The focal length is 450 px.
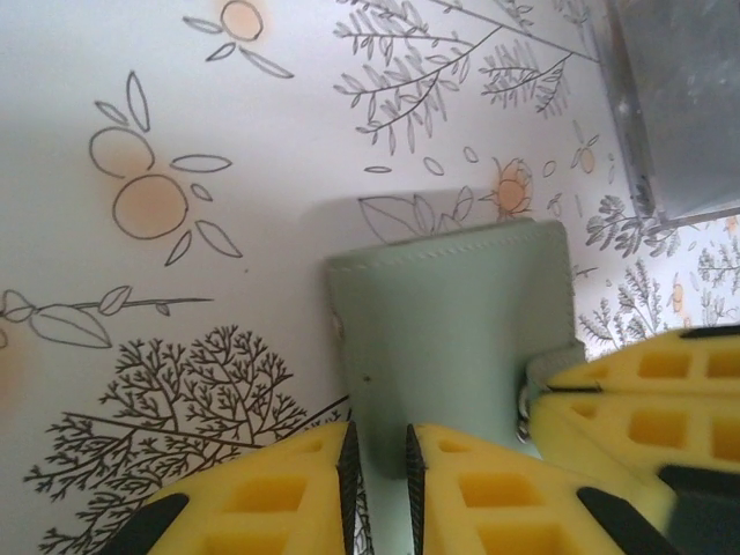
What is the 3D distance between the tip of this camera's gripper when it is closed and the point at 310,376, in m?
0.021

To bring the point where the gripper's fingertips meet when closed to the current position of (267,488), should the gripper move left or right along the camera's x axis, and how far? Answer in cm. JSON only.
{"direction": "left", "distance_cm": 1.9}

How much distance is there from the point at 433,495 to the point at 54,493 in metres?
0.061

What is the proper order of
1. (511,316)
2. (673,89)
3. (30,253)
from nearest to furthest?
(30,253) → (511,316) → (673,89)

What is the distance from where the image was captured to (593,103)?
17.1 cm

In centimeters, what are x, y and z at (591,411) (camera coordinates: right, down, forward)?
(4.9, 3.0, 10.0)

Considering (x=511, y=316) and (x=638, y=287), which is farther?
(x=638, y=287)

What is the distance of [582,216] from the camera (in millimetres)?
166

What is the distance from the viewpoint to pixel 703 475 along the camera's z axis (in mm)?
74

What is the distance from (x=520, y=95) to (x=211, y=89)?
100mm

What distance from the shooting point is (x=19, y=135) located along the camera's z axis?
7.0cm

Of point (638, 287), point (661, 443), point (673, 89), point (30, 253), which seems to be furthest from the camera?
point (638, 287)

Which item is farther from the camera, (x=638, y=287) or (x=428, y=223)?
(x=638, y=287)

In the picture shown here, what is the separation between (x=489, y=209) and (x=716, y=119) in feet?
0.355

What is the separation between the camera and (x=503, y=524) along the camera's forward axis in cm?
5.7

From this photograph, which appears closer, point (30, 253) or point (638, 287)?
point (30, 253)

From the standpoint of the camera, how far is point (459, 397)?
0.106 m

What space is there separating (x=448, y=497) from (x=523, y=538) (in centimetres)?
1.1

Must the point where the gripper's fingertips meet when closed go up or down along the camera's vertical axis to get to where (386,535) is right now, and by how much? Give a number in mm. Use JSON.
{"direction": "down", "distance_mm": 27}

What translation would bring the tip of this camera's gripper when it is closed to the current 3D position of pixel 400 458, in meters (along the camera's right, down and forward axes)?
(0.004, 0.006, 0.007)

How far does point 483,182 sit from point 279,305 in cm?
7.4

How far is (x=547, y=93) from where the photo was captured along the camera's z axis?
0.501ft

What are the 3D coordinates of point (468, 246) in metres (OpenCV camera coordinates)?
(0.022, -0.007, 0.106)

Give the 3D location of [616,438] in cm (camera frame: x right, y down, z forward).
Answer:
(4.8, 3.2, 8.8)

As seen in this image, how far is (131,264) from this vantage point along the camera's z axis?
0.079 metres

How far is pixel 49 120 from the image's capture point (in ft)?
0.235

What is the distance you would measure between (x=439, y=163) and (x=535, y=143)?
0.046m
